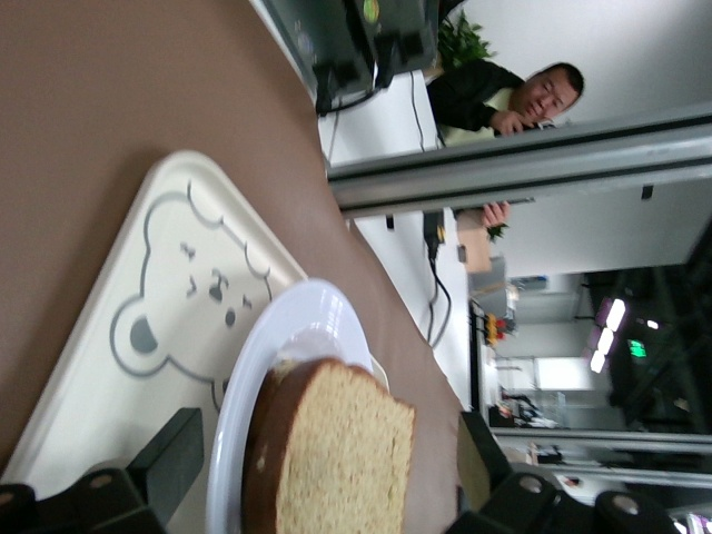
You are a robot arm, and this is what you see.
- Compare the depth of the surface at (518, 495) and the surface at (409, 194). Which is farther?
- the surface at (409, 194)
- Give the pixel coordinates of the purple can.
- not in the image
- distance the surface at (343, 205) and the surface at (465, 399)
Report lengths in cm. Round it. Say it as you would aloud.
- one hundred five centimetres
